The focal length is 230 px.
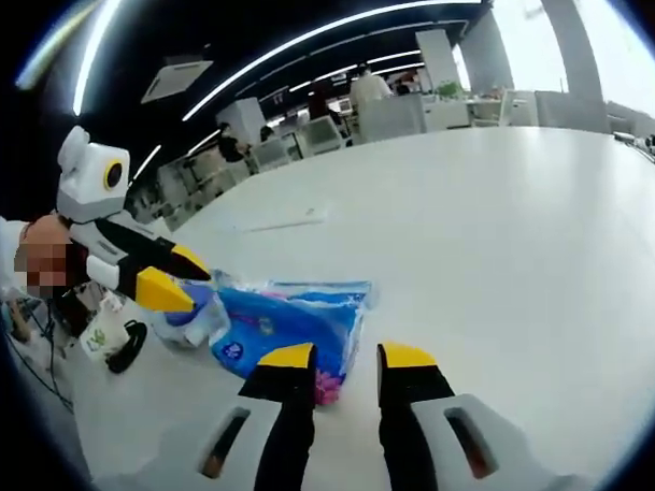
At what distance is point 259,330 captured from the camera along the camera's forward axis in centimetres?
17.6

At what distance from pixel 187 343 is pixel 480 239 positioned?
313 mm

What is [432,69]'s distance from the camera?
359.2 cm

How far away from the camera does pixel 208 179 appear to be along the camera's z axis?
4326 millimetres

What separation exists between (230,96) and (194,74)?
8.445 feet

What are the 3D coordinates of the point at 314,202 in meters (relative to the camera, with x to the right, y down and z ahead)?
(-0.025, -0.081, 0.425)

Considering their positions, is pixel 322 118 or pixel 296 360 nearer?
pixel 296 360

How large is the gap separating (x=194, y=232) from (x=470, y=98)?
3402mm

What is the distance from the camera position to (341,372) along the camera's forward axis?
12.2 cm

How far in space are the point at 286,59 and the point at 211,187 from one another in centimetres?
334.1

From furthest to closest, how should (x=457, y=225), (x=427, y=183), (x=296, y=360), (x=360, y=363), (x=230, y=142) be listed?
(x=230, y=142) > (x=427, y=183) > (x=457, y=225) > (x=360, y=363) > (x=296, y=360)

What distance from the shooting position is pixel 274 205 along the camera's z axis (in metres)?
0.497

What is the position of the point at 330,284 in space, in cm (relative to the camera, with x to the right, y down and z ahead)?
(0.3, 3.7, 21.5)

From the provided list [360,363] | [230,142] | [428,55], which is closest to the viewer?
[360,363]

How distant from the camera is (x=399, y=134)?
4.164ft

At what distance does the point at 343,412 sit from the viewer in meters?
0.112

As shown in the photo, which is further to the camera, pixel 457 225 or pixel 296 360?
pixel 457 225

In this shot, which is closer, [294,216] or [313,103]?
[294,216]

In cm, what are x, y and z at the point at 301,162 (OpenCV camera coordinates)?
(-11.0, -34.6, 90.7)

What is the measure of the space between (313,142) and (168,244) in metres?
2.665

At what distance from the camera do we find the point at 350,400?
0.117 meters

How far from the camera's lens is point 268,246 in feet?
1.103

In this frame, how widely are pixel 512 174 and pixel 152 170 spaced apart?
5.835 meters
